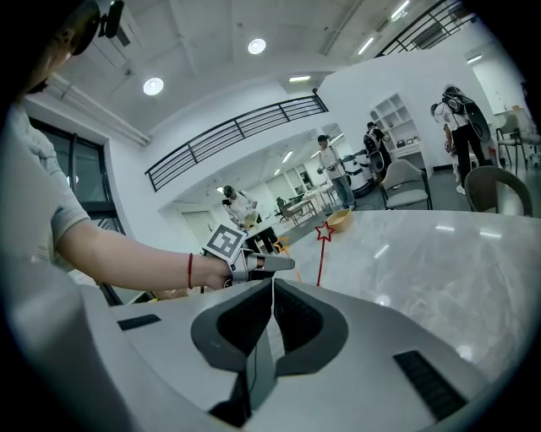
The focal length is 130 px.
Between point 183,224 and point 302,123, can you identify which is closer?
point 302,123

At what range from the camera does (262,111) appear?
3172mm

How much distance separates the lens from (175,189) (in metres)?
2.93

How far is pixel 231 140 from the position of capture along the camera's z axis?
312.4 cm

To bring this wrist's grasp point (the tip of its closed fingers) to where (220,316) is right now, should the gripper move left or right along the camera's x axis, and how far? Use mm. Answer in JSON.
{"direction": "left", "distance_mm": 20}

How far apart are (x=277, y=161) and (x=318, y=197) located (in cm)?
186.6

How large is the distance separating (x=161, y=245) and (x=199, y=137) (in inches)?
119.20

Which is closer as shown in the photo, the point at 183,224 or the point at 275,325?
the point at 275,325

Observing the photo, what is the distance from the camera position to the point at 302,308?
0.07 meters

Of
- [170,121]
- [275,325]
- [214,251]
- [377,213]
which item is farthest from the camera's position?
[170,121]

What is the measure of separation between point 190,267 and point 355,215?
758 millimetres

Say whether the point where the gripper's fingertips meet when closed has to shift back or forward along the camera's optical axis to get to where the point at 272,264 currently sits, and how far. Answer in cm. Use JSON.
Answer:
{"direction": "forward", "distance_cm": 15.4}

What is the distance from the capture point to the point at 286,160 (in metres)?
4.21

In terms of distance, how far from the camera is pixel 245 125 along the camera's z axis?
3.14 m

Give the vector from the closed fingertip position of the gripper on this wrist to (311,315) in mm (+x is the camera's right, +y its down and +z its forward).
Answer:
(28, 2, -47)

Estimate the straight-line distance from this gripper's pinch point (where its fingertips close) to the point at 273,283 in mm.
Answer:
10

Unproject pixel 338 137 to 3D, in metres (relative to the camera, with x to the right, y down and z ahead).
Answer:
(2.195, -2.699, 3.659)

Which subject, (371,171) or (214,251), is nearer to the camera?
(214,251)

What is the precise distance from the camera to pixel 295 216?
3.73 metres

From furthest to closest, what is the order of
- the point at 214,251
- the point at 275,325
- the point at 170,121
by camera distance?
the point at 170,121
the point at 275,325
the point at 214,251

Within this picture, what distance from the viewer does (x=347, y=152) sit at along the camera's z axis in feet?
11.97

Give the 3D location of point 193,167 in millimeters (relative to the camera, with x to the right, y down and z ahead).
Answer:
(-2152, -1331, 2953)

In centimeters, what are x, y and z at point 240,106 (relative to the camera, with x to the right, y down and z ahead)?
(-99.4, -330.3, 304.1)

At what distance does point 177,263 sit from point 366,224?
0.67 meters

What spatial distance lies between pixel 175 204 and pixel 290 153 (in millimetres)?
4110

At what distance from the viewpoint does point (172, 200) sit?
2.96m

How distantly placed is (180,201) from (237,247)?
4.30 meters
